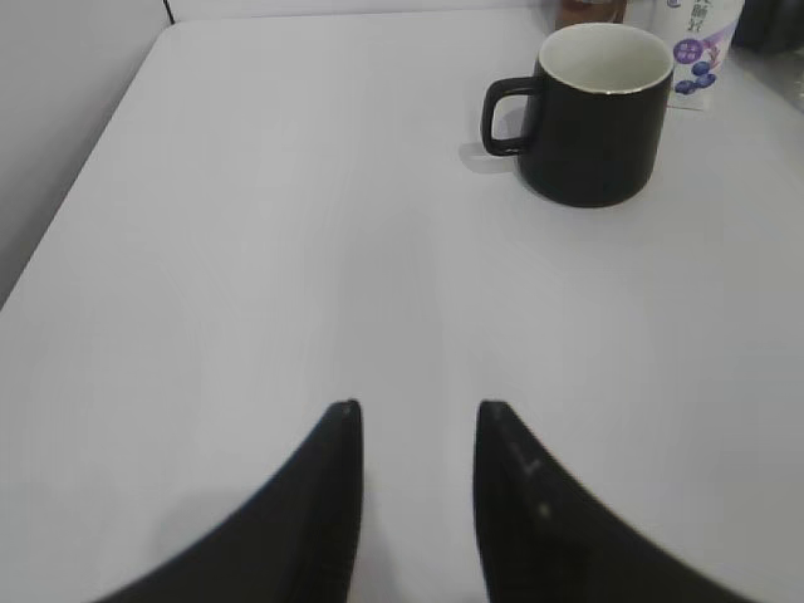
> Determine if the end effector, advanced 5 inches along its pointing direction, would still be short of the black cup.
yes
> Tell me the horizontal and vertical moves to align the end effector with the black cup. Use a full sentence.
Pointing the fingers straight at the black cup calls for a shift of 4.0 inches to the right and 1.5 inches up.
